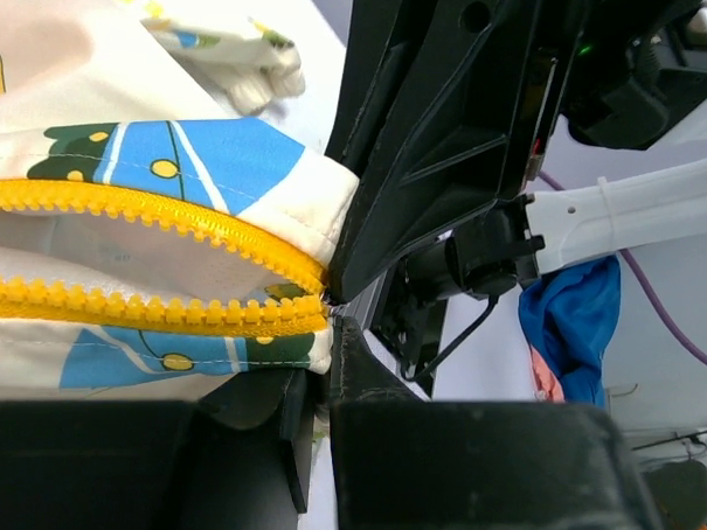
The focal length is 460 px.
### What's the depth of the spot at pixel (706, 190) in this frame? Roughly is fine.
37 centimeters.

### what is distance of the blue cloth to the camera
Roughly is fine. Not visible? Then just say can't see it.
76 centimeters.

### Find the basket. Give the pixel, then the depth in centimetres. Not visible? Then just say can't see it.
can't see it

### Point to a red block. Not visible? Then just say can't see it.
can't see it

